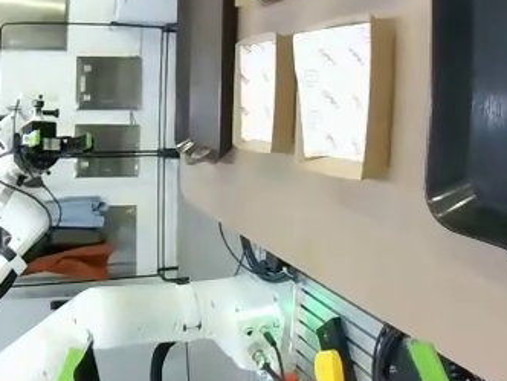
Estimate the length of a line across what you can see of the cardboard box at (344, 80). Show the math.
Physical size ≈ 14.5 cm
Endpoints: (344, 23), (344, 178)
Size in pixels = 178 − 23 = 155 px
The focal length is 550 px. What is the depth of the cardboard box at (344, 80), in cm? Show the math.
Depth = focal length × physical size / size in pixels = 550 × 14.5 / 155 = 51.5 cm
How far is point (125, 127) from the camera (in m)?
4.020
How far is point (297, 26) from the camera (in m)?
0.629
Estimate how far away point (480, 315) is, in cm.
37.0
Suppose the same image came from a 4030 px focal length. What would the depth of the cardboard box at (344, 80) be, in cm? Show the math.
Depth = focal length × physical size / size in pixels = 4030 × 14.5 / 155 = 377.0 cm
